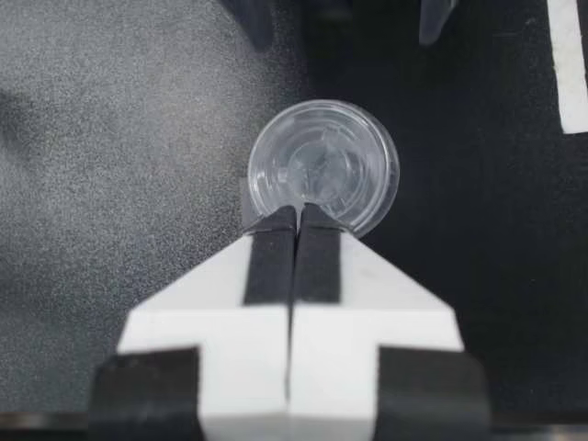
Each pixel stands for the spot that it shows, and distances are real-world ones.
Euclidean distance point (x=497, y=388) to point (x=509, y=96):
95 millimetres
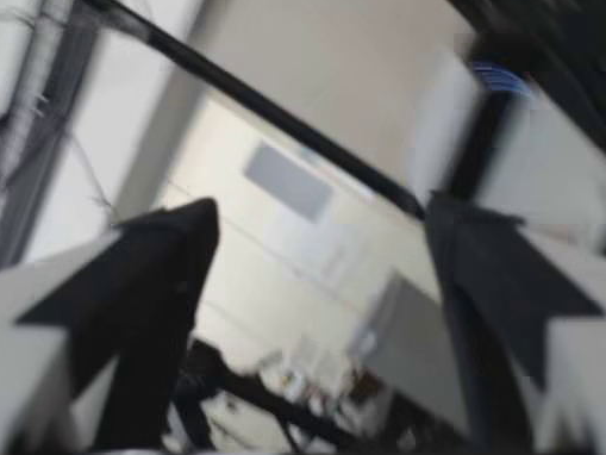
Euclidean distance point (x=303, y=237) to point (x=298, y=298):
275 millimetres
